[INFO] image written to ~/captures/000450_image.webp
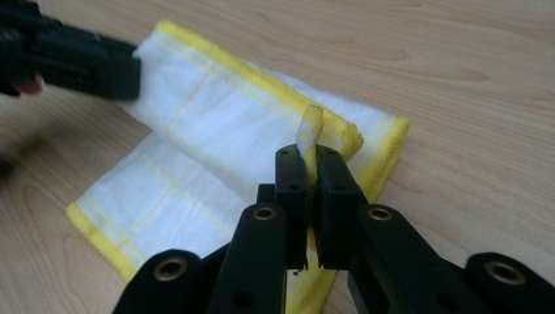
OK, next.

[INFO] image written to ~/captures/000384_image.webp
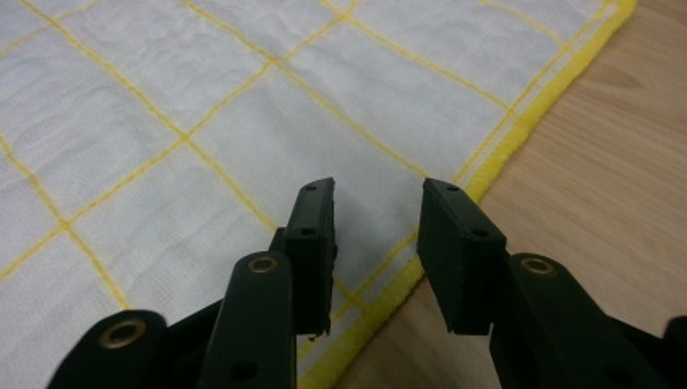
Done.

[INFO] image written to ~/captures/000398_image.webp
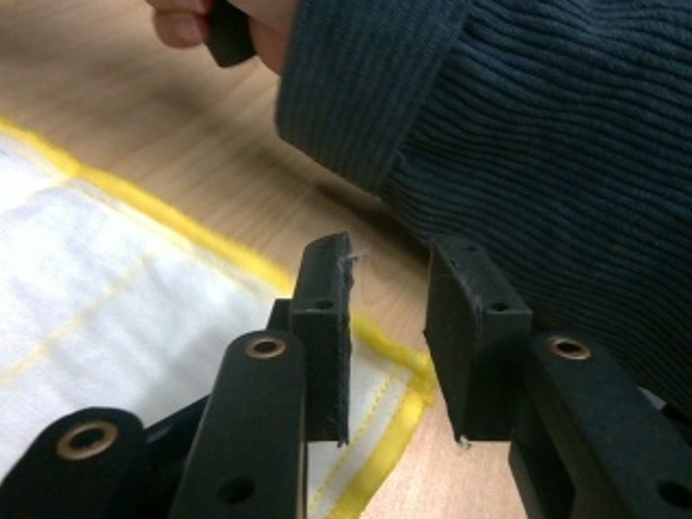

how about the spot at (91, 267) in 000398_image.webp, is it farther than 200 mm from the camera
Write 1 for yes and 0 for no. 0
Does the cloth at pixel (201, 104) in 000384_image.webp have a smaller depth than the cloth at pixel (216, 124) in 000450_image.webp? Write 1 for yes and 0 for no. 0
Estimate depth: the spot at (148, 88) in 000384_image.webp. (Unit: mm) 144
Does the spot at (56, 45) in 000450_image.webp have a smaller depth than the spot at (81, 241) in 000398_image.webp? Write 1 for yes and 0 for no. 1
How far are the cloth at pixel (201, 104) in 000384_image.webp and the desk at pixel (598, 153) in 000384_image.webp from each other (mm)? 151
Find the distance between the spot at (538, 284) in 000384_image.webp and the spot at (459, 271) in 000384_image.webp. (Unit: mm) 15
